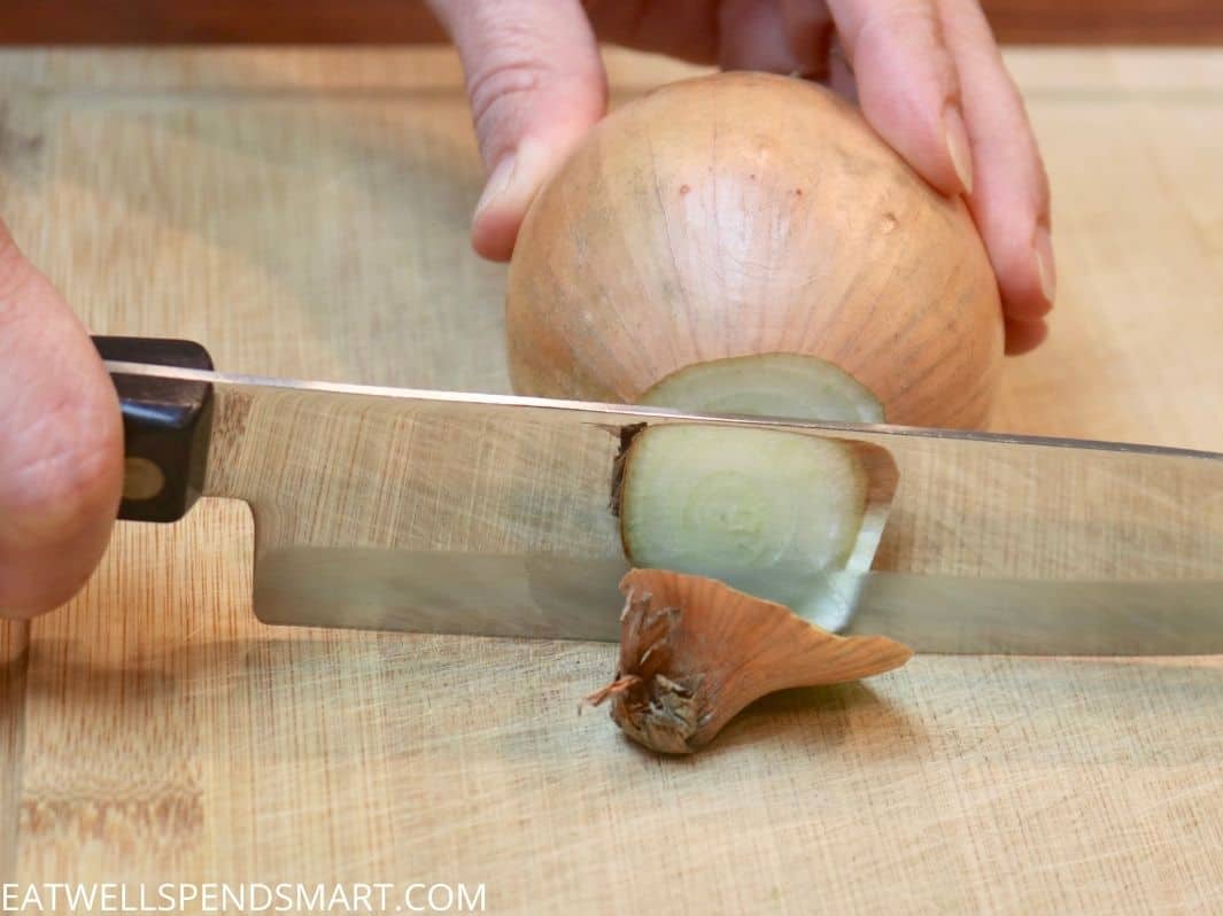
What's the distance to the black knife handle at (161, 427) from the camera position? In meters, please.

Somewhere near 0.348 meters.

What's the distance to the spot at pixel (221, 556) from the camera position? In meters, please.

Somewhere near 0.399 meters.

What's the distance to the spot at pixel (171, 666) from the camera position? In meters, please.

Somewhere near 0.380 meters.

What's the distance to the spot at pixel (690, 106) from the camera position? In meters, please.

Somewhere near 0.386 meters.

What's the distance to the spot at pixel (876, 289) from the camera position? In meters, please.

Somewhere near 0.367 meters.

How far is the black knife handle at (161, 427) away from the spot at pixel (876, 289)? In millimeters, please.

I get 117 millimeters.

